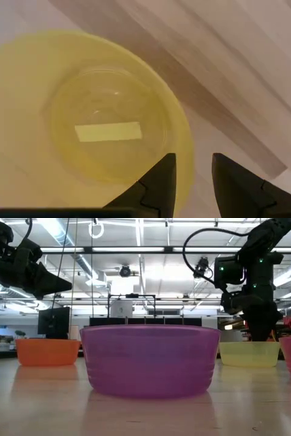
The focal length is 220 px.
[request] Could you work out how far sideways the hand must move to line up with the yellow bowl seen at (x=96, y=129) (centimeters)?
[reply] Left by 6.6 cm.
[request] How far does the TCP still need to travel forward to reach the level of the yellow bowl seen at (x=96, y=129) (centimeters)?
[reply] About 4.5 cm.
